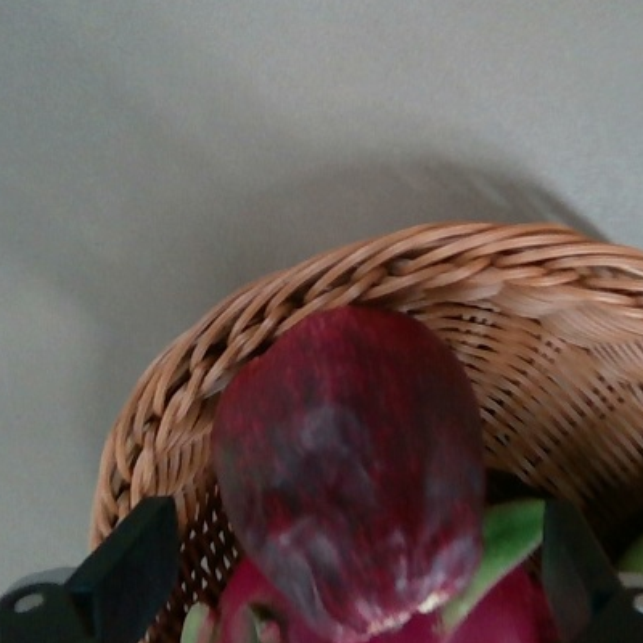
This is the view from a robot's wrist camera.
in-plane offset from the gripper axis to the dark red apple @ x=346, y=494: 0.001m left, then 0.020m up
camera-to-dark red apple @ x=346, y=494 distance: 0.140m
